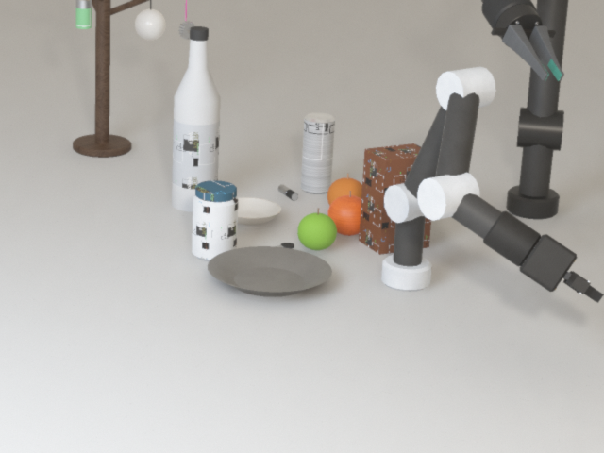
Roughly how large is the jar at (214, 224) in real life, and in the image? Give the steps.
Physical size: about 11.5 cm
Opposite edges: (213, 256), (216, 181)
Size in pixels = sqrt((216 - 213)^2 + (256 - 181)^2) = 75 px
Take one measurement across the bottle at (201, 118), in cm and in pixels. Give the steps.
Physical size: about 7.4 cm
Opposite edges: (174, 118), (219, 119)
Size in pixels = sqrt((219 - 174)^2 + (119 - 118)^2) = 45 px
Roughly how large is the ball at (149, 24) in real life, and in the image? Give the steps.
Physical size: about 5.5 cm
Opposite edges: (139, 35), (161, 13)
Size in pixels = sqrt((161 - 139)^2 + (35 - 13)^2) = 31 px
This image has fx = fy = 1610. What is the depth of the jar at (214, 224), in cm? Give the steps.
Depth = focal length * physical size / size in pixels = 1610 * 11.5 / 75 = 246.9 cm
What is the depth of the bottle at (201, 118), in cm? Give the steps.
Depth = focal length * physical size / size in pixels = 1610 * 7.4 / 45 = 264.8 cm
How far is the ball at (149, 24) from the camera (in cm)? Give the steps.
Depth = focal length * physical size / size in pixels = 1610 * 5.5 / 31 = 285.6 cm
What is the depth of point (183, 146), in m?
2.630
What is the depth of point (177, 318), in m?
2.240
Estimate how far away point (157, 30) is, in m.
2.948
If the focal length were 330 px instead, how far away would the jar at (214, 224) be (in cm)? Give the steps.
Depth = focal length * physical size / size in pixels = 330 * 11.5 / 75 = 50.6 cm
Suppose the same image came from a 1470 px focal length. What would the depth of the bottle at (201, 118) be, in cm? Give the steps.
Depth = focal length * physical size / size in pixels = 1470 * 7.4 / 45 = 241.7 cm
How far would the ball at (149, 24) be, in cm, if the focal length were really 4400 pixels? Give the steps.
Depth = focal length * physical size / size in pixels = 4400 * 5.5 / 31 = 780.6 cm
